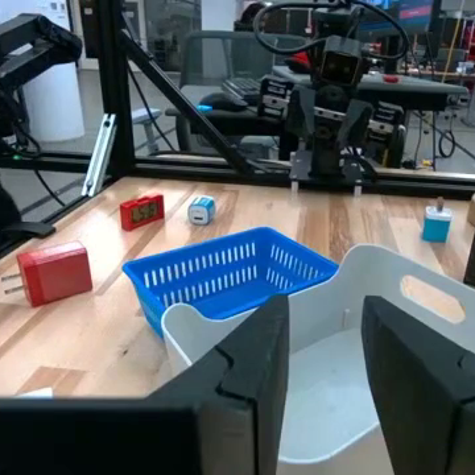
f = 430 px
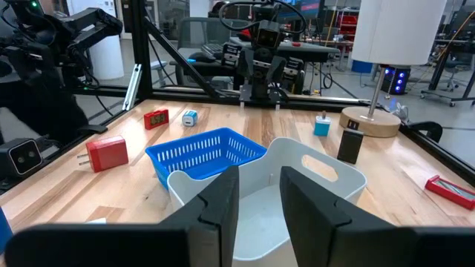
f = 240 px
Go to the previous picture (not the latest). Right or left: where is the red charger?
Left.
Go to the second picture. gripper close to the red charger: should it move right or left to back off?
Right.
